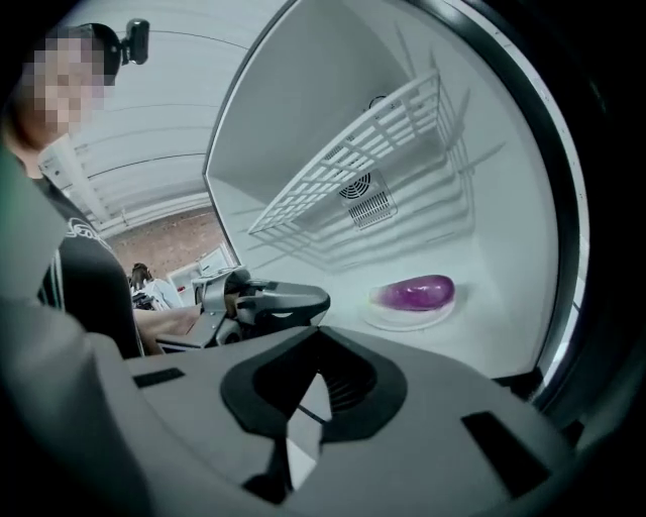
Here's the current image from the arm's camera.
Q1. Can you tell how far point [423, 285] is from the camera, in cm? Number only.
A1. 19.5

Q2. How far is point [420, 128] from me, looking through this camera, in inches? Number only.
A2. 5.9

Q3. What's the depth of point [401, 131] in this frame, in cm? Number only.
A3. 15.0

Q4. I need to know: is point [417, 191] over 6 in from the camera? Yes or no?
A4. Yes.

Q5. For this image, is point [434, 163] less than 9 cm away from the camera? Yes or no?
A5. No.

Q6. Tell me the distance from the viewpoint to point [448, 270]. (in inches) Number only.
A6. 9.7

